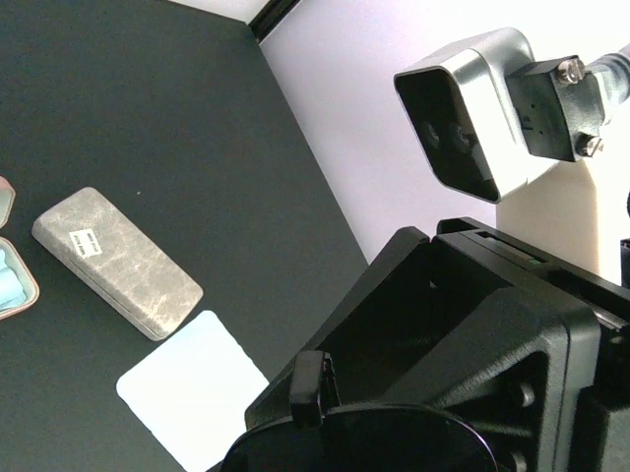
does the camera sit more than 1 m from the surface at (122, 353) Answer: No
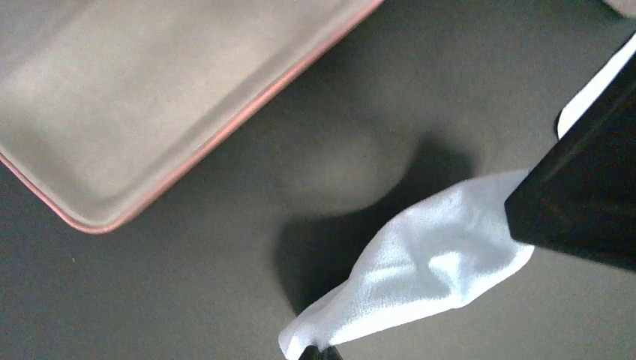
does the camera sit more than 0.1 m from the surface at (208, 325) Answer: Yes
